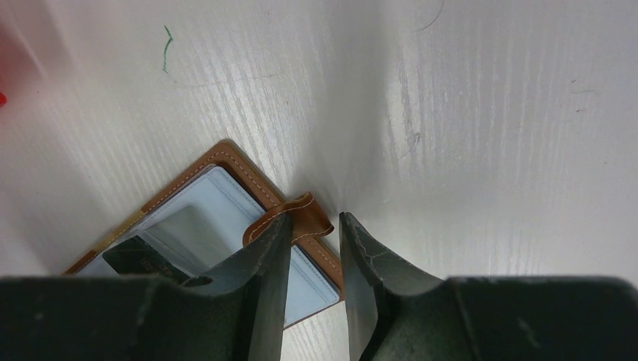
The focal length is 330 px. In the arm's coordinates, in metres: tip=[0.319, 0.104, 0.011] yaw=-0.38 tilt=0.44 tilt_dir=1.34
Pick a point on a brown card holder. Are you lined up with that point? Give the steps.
Brown card holder: pixel (224, 156)
Spot straight below the gripper: (314, 216)
Error right in the image ≈ -0.039 m
Error up in the image ≈ 0.028 m
Image right, in the arm's axes = (cos(yaw), sin(yaw)) = (cos(-0.38), sin(-0.38)) = (0.929, -0.371)
Image up, in the arm's axes = (-sin(yaw), cos(yaw)) = (0.371, 0.929)
Move = error right × image right + error up × image up = -0.039 × (0.929, -0.371) + 0.028 × (0.371, 0.929) = (-0.026, 0.040) m
Goal = tip + move = (0.319, 0.104) + (-0.026, 0.040) = (0.293, 0.144) m
Distance to move = √((-0.026)² + 0.040²) = 0.048 m
Lined up (within 0.02 m)? 0.048 ≥ 0.02, so no
